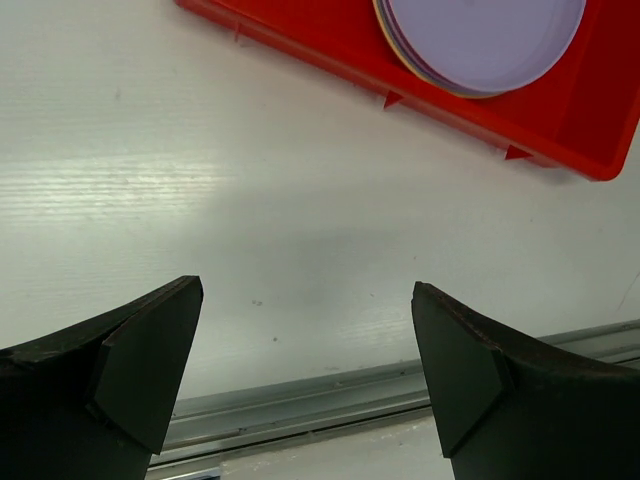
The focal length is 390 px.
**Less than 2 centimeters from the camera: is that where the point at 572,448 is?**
no

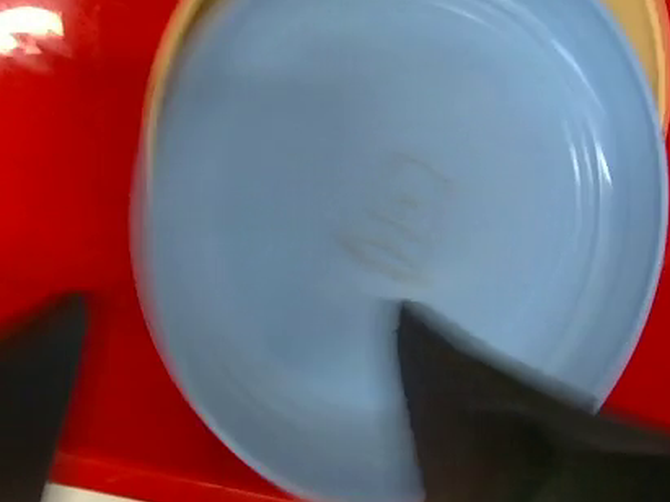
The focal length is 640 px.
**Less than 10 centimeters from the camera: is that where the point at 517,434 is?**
yes

